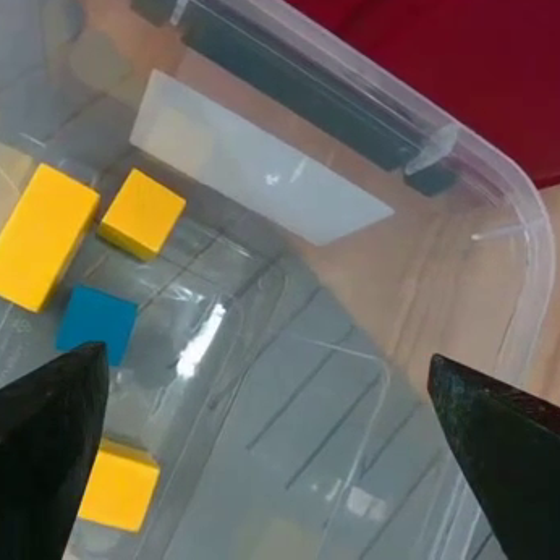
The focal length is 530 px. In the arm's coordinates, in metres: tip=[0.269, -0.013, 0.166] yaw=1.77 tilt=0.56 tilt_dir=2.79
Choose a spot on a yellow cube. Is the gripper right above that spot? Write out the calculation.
Yellow cube: at (140, 216)
Where the gripper would land: (133, 347)
Gap right in the image ≈ -0.004 m
Gap up in the image ≈ 0.062 m
Image right, in the arm's axes = (cos(yaw), sin(yaw)) = (cos(1.77), sin(1.77)) = (-0.198, 0.980)
Image up, in the arm's axes = (-sin(yaw), cos(yaw)) = (-0.980, -0.198)
Move = gap right * image right + gap up * image up = -0.004 * (-0.198, 0.980) + 0.062 * (-0.980, -0.198) = (-0.060, -0.016) m
Target = tip + move = (0.269, -0.013) + (-0.060, -0.016) = (0.209, -0.029) m
Distance to move = sqrt((-0.060)^2 + (-0.016)^2) = 0.062 m
Lined up (within 0.02 m)? 0.062 >= 0.02, so no
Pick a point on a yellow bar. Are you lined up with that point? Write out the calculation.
Yellow bar: at (39, 235)
Where the gripper would land: (133, 347)
Gap right in the image ≈ -0.049 m
Gap up in the image ≈ 0.051 m
Image right, in the arm's axes = (cos(yaw), sin(yaw)) = (cos(1.77), sin(1.77)) = (-0.198, 0.980)
Image up, in the arm's axes = (-sin(yaw), cos(yaw)) = (-0.980, -0.198)
Move = gap right * image right + gap up * image up = -0.049 * (-0.198, 0.980) + 0.051 * (-0.980, -0.198) = (-0.040, -0.058) m
Target = tip + move = (0.269, -0.013) + (-0.040, -0.058) = (0.229, -0.071) m
Distance to move = sqrt((-0.040)^2 + (-0.058)^2) = 0.070 m
Lined up (within 0.02 m)? 0.070 >= 0.02, so no
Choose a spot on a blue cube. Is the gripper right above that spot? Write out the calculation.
Blue cube: at (93, 321)
Where the gripper would land: (133, 347)
Gap right in the image ≈ -0.023 m
Gap up in the image ≈ 0.013 m
Image right, in the arm's axes = (cos(yaw), sin(yaw)) = (cos(1.77), sin(1.77)) = (-0.198, 0.980)
Image up, in the arm's axes = (-sin(yaw), cos(yaw)) = (-0.980, -0.198)
Move = gap right * image right + gap up * image up = -0.023 * (-0.198, 0.980) + 0.013 * (-0.980, -0.198) = (-0.008, -0.025) m
Target = tip + move = (0.269, -0.013) + (-0.008, -0.025) = (0.261, -0.038) m
Distance to move = sqrt((-0.008)^2 + (-0.025)^2) = 0.026 m
Lined up (within 0.02 m)? 0.026 >= 0.02, so no
